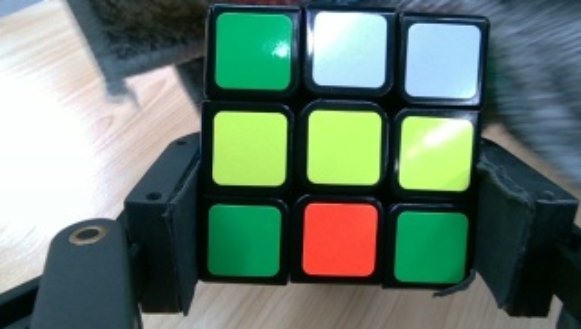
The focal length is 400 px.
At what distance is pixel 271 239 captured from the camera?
8.5 cm

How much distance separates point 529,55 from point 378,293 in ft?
0.352

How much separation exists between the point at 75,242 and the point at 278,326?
0.110m

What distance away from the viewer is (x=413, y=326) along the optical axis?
15.7 cm

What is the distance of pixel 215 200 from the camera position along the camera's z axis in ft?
0.279

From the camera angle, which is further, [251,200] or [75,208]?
[75,208]

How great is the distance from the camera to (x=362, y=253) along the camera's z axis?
0.085 m

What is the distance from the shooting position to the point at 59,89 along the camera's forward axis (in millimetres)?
293

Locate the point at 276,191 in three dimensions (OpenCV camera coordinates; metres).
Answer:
(-0.003, 0.006, 0.084)

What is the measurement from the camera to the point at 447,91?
0.081m

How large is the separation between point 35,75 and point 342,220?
1.062 feet

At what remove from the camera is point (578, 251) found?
68 mm

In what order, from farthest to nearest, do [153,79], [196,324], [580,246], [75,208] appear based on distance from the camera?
[153,79] > [75,208] > [196,324] > [580,246]

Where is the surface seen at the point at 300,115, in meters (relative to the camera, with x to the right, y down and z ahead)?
(0.002, -0.010, 0.082)

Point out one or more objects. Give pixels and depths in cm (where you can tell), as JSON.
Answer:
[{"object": "colour-tiled puzzle cube", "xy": [344, 148], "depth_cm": 8.3}, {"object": "cloth", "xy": [531, 106]}]

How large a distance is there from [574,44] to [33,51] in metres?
0.389

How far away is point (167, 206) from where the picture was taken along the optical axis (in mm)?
70

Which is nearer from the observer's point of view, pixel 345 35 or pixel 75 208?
pixel 345 35
